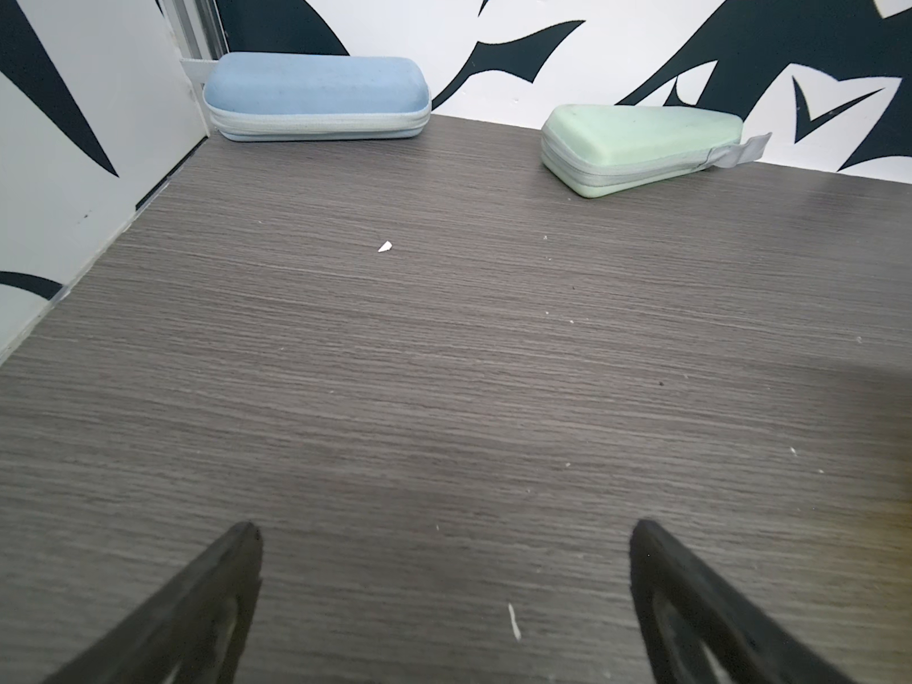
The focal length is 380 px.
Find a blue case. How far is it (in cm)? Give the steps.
Pixel: (269, 96)
Edge pixels: (203, 96), (429, 96)
Size in the image = 429 − 203 = 226 px
Actual size ≈ 19.0 cm
Distance = focal length × actual size ÷ size in the image = 380 × 19.0 ÷ 226 = 31.9 cm
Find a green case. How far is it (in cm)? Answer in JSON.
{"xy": [611, 148], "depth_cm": 29.3}
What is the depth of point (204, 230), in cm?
26.0
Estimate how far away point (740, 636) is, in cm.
6.1
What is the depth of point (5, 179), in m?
0.238
